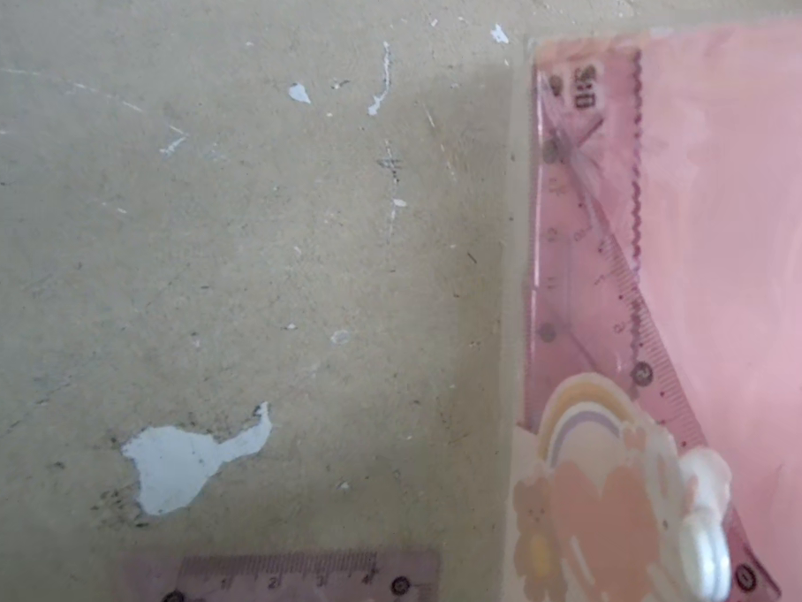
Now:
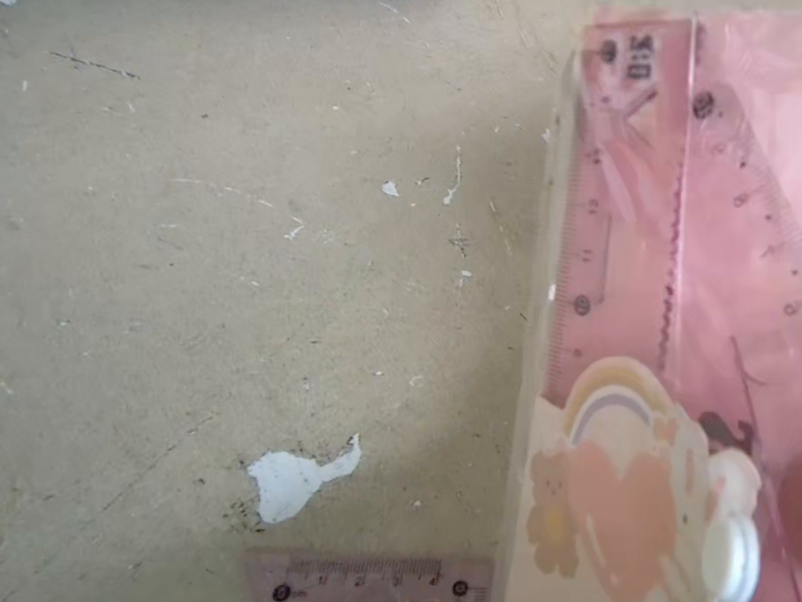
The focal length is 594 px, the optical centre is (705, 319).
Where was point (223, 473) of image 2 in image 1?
[88, 454]
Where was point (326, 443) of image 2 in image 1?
[225, 414]
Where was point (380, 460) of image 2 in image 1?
[296, 434]
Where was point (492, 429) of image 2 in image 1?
[435, 394]
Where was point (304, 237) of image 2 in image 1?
[186, 152]
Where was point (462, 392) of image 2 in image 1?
[397, 350]
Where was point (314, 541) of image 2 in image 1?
[214, 536]
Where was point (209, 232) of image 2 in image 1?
[56, 142]
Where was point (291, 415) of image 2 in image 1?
[178, 380]
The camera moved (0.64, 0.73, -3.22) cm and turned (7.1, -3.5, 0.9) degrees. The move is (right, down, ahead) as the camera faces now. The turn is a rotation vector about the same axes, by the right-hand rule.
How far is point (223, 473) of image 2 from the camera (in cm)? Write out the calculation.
Same point in image 1: (88, 454)
Lens distortion: small, but non-square pixels can throw off triangulation
Depth by eye ≈ 17.7 cm
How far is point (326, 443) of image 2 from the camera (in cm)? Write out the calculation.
Same point in image 1: (225, 414)
Lens distortion: small
With the camera's turn undone = (225, 414) rotated by (-7.1, 3.5, -0.9) degrees = (272, 492)
Shift in x = 272 − 326 = -54 px
Pixels from centre = 272 − 705 = -433 px
Depth = (focal length × move right − pixels from centre × move ahead) ÷ shift = (594 × 0.64 − (-433) × (-3.22)) ÷ (-54) = (380.16 − 1394.26) ÷ (-54) = -1014.1 ÷ (-54) = 18.8 cm
